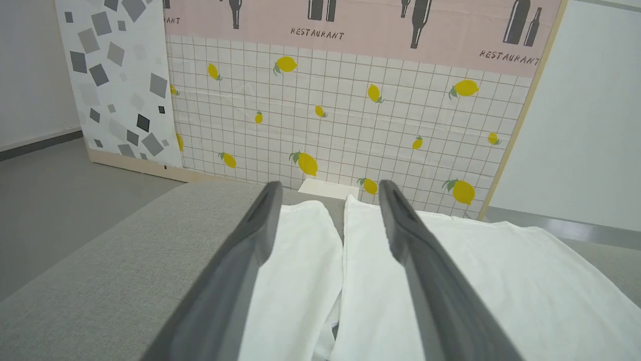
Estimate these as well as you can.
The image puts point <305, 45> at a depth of 824 mm.
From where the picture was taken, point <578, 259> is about 354 mm away.
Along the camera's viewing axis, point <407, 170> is 934 mm out.
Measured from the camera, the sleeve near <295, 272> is 284 mm away.
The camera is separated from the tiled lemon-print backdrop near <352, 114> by 890 mm.
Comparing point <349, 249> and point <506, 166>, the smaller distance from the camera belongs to point <349, 249>.
